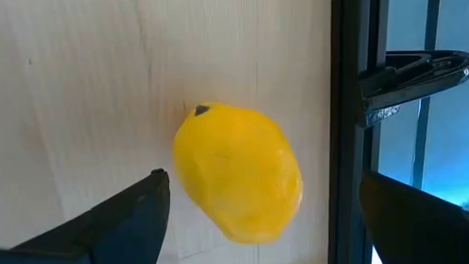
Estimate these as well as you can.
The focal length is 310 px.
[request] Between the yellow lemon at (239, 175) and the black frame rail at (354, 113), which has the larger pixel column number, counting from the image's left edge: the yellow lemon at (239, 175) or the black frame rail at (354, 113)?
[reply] the black frame rail
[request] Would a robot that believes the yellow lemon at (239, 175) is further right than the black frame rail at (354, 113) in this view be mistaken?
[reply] yes
